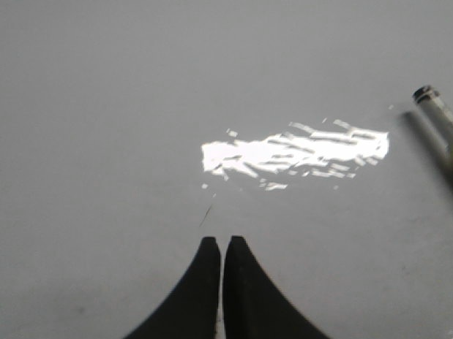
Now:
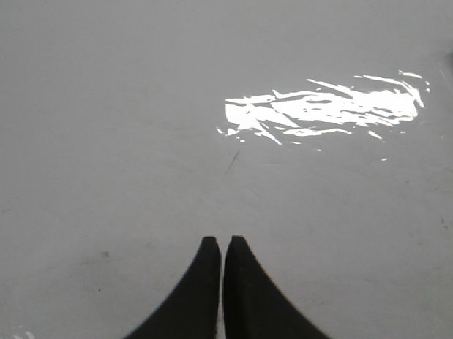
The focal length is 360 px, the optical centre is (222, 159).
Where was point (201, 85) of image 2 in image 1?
[177, 137]
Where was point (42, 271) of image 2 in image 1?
[15, 328]
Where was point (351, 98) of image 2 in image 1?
[317, 151]
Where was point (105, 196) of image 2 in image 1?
[80, 250]
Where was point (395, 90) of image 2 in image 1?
[356, 144]
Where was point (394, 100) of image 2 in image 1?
[355, 153]
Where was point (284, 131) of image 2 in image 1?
[255, 185]
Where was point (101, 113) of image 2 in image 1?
[79, 165]
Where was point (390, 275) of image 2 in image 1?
[357, 323]
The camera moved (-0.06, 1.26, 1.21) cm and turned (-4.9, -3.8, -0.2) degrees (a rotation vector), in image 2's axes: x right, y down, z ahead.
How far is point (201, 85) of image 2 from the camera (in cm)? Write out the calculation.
Same point in image 1: (177, 137)
Lens distortion: small
Without the rotation = (177, 137) rotated by (4.9, 3.8, 0.2) degrees = (201, 106)
Parallax in y = 106 - 85 = 21 px
Pixels from centre = 106 - 159 = -53 px
Depth = (focal length * move down - pixels from centre * move ahead) / parallax = (360 * 1.26 - (-53) * 1.21) / 21 = (453.6 - (-64.13)) / 21 = 517.73 / 21 = 24.7 cm
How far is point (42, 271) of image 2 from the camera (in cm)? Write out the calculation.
Same point in image 1: (15, 328)
Lens distortion: small
Without the rotation = (15, 328) rotated by (4.9, 3.8, 0.2) degrees = (52, 286)
Parallax in y = 286 - 271 = 15 px
Pixels from centre = 286 - 159 = 127 px
Depth = (focal length * move down - pixels from centre * move ahead) / parallax = (360 * 1.26 - 127 * 1.21) / 15 = (453.6 - 153.67) / 15 = 299.93 / 15 = 20.0 cm
